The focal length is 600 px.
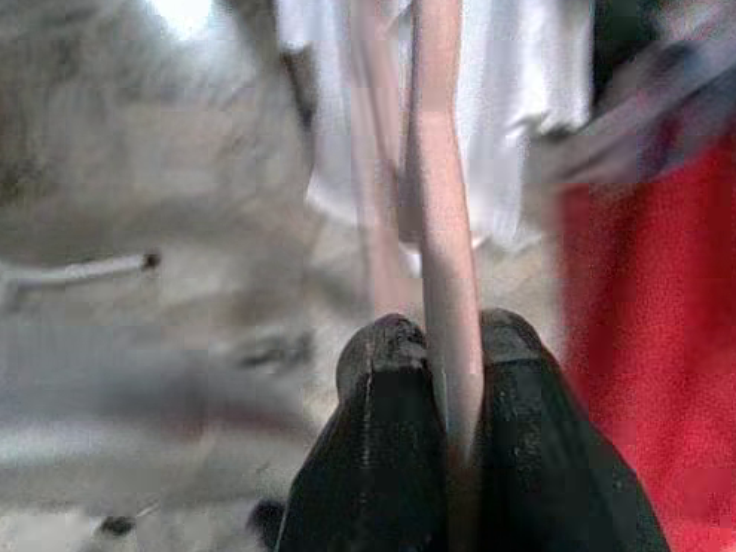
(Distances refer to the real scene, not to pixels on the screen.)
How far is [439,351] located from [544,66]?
0.691 m

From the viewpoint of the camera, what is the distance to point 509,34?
695mm

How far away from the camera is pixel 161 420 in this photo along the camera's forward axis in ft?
1.069

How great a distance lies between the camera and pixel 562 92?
70.2cm

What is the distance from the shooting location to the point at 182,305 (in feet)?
3.465

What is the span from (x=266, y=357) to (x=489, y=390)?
91.4 centimetres

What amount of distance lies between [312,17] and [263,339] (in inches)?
19.44

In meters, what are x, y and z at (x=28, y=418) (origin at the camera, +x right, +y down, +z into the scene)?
(-0.159, 0.067, 0.286)

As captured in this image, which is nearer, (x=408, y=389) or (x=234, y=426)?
(x=408, y=389)

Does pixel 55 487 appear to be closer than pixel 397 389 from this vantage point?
No

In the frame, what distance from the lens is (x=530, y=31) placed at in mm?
674

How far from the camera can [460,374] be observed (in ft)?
0.225

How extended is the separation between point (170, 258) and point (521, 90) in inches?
28.45

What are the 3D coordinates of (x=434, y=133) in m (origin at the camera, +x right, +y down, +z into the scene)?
(0.009, -0.018, 0.078)

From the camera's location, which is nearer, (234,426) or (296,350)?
(234,426)

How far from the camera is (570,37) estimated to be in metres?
0.679

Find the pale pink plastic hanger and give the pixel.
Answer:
(436,213)

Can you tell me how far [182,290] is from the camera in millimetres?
1079
